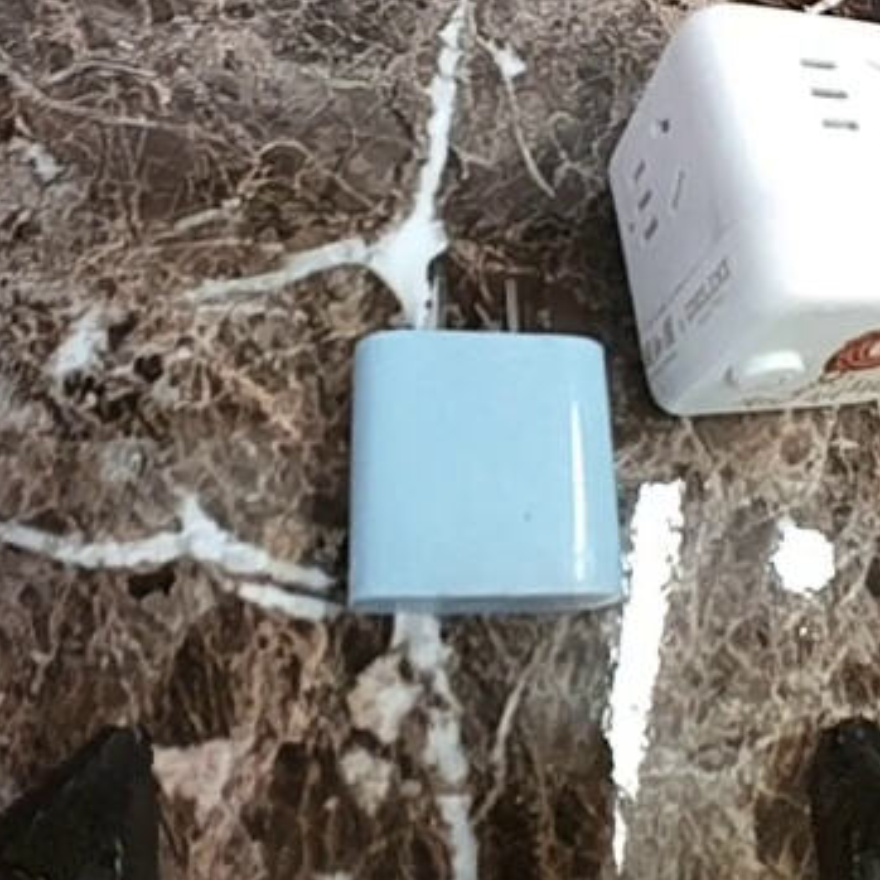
To blur out the white cube socket for privacy, which half of the image can stay sharp, right or left? Answer: left
The white cube socket lands on which side, right or left, if the image is flipped side-to-side? Answer: left
